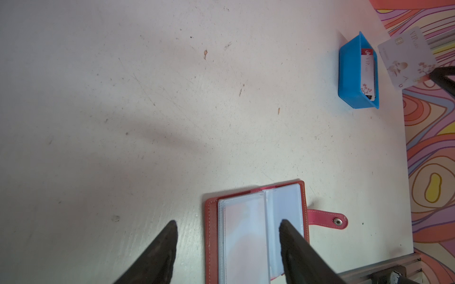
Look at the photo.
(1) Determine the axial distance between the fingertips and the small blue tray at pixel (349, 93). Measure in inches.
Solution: In the gripper's forward direction, the gap from the tips to the small blue tray at pixel (349, 93) measures 9.7 in.
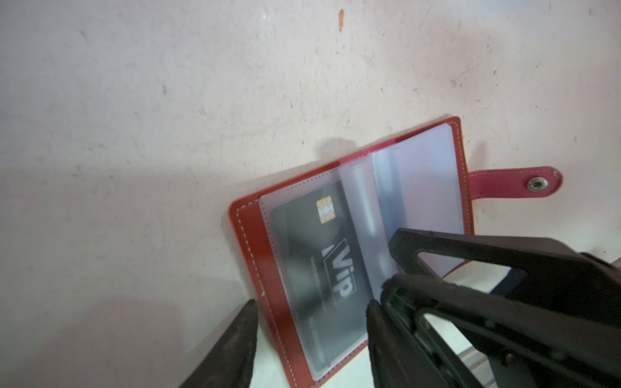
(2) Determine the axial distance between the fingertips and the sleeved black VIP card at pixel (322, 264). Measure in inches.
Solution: In the gripper's forward direction, the gap from the tips to the sleeved black VIP card at pixel (322, 264) measures 0.7 in.
